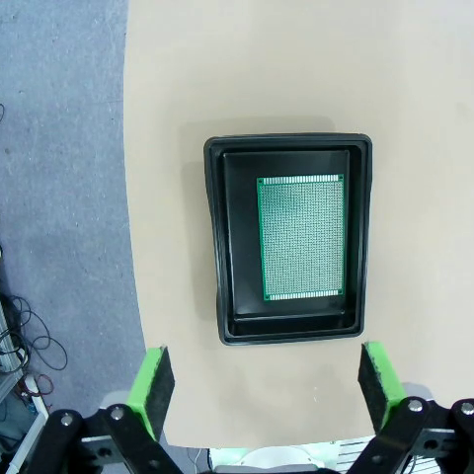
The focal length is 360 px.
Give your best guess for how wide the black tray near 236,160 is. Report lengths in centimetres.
13.0 cm
